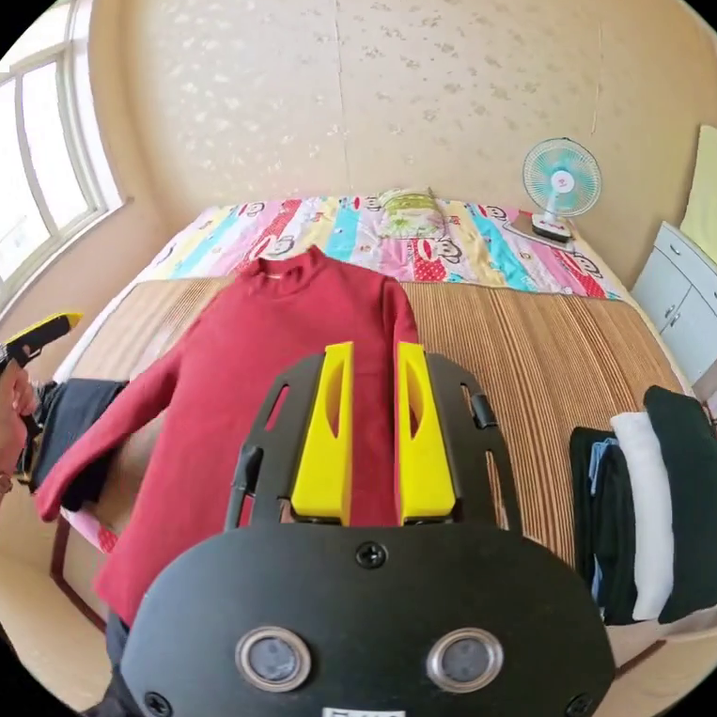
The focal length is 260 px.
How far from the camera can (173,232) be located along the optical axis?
5.076ft

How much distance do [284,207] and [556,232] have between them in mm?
1456

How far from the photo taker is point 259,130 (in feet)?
3.50

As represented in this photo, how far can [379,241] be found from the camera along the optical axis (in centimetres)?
99.2

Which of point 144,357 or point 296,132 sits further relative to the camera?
point 296,132

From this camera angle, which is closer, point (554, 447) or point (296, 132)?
point (554, 447)

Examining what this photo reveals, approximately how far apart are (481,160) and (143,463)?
182.7 cm

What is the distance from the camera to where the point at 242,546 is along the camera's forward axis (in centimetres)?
4.6

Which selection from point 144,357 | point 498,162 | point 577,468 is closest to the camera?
point 577,468

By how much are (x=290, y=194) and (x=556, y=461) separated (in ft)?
5.63

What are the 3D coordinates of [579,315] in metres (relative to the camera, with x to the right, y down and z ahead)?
(0.723, -0.139, 0.668)

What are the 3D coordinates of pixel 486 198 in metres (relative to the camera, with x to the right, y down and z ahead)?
(0.724, -0.909, 1.222)

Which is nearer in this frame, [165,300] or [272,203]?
[165,300]

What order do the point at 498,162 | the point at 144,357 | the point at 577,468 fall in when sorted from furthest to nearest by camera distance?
1. the point at 498,162
2. the point at 144,357
3. the point at 577,468

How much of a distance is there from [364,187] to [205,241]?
901 mm

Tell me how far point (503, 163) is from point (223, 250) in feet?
4.91

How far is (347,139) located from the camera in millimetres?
1096

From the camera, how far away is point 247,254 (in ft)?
3.19

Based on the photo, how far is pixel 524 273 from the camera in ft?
2.70

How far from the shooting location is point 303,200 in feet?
4.38

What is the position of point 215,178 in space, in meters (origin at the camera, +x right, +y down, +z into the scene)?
(-0.913, -1.126, 1.280)

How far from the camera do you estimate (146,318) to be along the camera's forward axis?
0.75 m

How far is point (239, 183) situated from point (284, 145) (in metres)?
0.38
